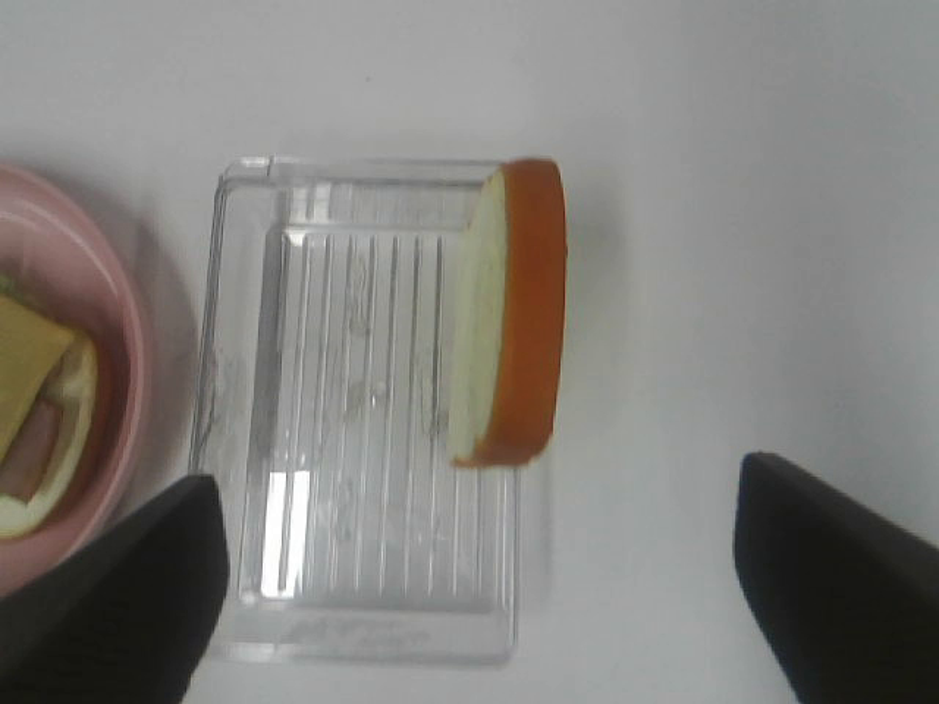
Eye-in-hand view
**Question:** What's the along-axis gap between the gripper tips and the bread slice at <514, 257>?
**Answer:** The forward offset of the bread slice at <514, 257> from the gripper's fingertips along the gripper's pointing direction is 102 mm.

**Question:** so is the bread slice at <514, 257> left of the tool tip or what
True or false?
**Answer:** false

**Question:** Looking through the gripper camera, what's the vertical distance between the gripper's aim line and the bread slice at <514, 257>?
**Answer:** To bring the jaws onto the bread slice at <514, 257> vertically in the wrist view, the gripper should travel 15 mm up.

**Question:** Find the depth of the pink plate at <53, 250>.
**Answer:** From the look of it, the pink plate at <53, 250> is 351 mm from the camera.

**Question:** The pink plate at <53, 250> — left of the gripper or not? True or false?
**Answer:** true

